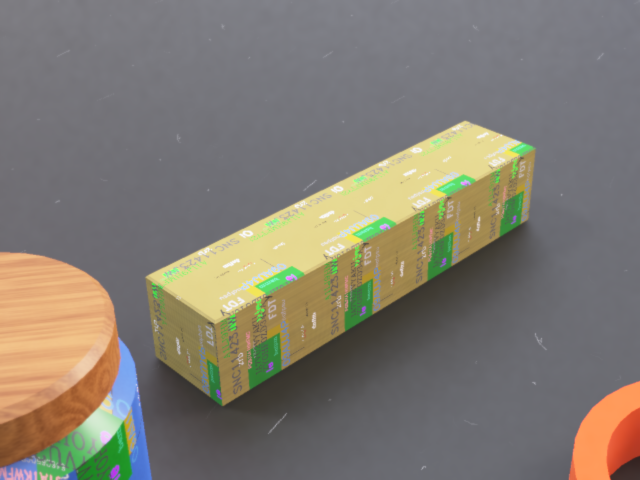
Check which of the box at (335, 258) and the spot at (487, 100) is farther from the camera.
The spot at (487, 100)

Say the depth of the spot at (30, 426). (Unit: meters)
Approx. 0.206 m

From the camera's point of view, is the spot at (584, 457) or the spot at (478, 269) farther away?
The spot at (478, 269)

